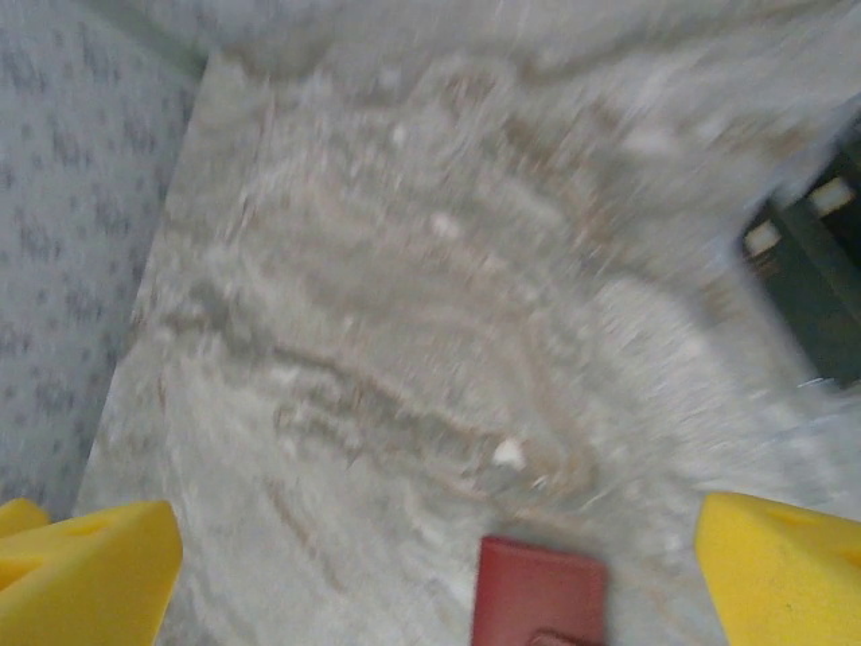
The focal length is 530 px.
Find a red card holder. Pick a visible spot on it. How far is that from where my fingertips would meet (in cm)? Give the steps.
Where the fingertips would meet: pixel (438, 522), depth ≈ 9.3 cm
Red card holder: pixel (540, 598), depth ≈ 29.6 cm
Ahead = object depth − fingertip depth = 29.6 − 9.3 = 20.3 cm
Right of the fingertips ≈ 6.0 cm
Down from the fingertips ≈ 12.0 cm
Distance = √(ahead² + right² + down²) = √(20.3² + 6.0² + 12.0²) = 24.3 cm
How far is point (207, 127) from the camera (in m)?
0.648
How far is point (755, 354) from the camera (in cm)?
27.7
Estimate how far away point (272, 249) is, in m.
0.519
